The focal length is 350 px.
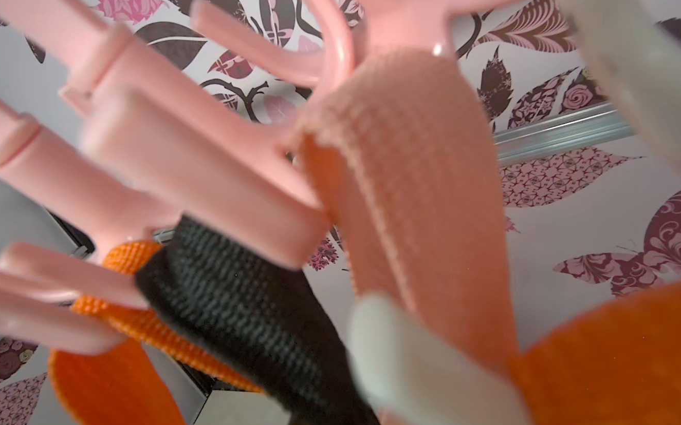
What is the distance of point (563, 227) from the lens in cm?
48.1

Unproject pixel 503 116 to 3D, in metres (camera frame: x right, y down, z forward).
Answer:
(0.194, -0.108, 0.417)

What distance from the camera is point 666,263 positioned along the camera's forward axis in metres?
0.47

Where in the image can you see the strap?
(219, 303)

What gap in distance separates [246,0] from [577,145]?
411 mm

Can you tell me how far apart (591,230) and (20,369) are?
94.8 cm

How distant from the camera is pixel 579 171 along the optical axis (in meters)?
0.43

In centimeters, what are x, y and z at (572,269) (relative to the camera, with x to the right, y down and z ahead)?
(32.8, 7.4, 51.1)

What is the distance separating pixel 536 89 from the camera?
0.39 meters

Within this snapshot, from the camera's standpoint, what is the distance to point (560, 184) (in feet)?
1.47

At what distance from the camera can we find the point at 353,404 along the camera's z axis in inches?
3.15

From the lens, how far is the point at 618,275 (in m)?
0.50

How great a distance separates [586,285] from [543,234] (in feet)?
0.34

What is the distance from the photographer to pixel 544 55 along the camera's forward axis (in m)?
0.37
